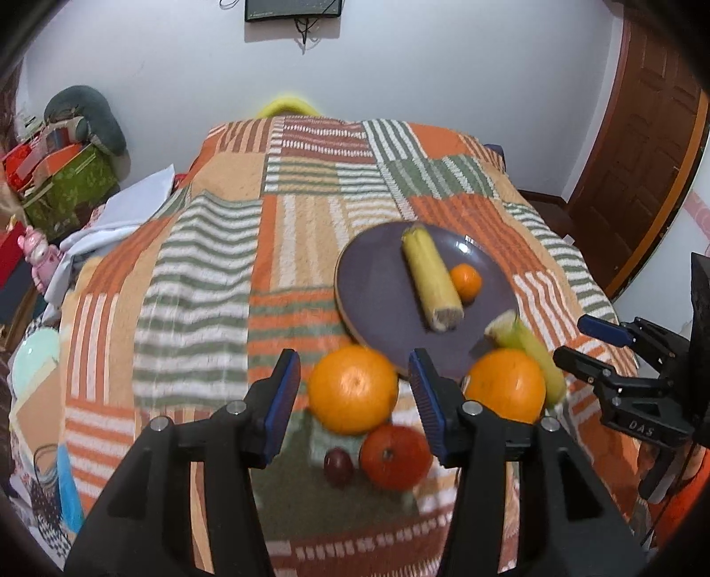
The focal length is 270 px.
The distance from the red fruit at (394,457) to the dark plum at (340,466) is 1.5 inches.
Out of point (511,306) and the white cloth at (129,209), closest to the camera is point (511,306).
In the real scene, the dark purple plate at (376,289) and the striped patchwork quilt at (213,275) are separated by 6.6 inches, point to point.
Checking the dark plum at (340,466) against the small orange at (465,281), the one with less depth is the dark plum.
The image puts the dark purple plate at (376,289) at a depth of 10.3 inches.
